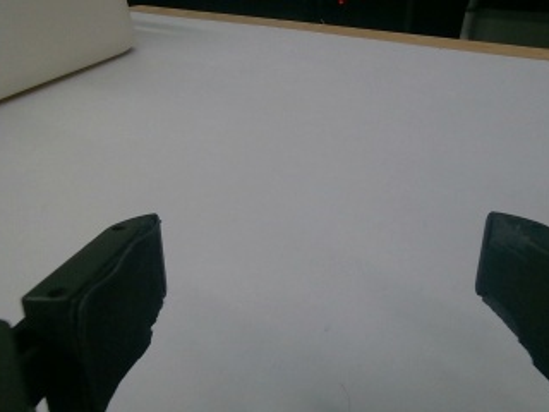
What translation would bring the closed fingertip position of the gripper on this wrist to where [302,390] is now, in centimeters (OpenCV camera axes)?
(-0.3, 6.1, 2.3)

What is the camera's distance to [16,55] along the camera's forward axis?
1.141ft

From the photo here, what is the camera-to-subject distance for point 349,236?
0.626 ft

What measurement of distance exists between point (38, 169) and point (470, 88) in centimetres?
34.1

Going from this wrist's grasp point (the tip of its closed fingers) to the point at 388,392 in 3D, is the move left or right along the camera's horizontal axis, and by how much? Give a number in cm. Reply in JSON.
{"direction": "right", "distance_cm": 2.8}

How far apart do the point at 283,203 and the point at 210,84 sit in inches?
7.45

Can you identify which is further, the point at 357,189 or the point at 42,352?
the point at 357,189

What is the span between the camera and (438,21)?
5.024ft

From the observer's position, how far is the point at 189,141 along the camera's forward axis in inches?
10.88

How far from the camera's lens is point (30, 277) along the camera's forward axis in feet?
0.617

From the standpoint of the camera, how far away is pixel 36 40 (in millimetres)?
356

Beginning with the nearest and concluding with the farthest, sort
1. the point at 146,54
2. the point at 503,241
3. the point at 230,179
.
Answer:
the point at 503,241 < the point at 230,179 < the point at 146,54

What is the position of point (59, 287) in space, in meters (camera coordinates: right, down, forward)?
(-0.037, 0.014, 0.065)

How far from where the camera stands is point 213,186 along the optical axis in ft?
0.761

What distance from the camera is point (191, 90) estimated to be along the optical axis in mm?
346

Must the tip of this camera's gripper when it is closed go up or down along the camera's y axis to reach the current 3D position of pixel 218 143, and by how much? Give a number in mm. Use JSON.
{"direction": "up", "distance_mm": 51}

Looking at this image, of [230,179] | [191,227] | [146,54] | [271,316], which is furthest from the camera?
[146,54]

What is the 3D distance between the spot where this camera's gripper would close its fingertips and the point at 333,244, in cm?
7.9

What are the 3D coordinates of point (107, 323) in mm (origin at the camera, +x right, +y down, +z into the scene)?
(-31, 22, 69)

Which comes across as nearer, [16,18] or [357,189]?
[357,189]

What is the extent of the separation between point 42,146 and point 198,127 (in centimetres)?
11.8

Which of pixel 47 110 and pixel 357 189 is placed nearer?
pixel 357 189

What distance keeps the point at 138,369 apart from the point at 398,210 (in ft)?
0.482

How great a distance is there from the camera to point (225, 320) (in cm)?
16.0

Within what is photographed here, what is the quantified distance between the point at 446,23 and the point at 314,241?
167.9cm

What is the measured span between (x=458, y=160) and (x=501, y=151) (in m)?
0.031

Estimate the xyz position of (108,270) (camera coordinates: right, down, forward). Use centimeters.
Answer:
(-3.1, 1.2, 7.1)
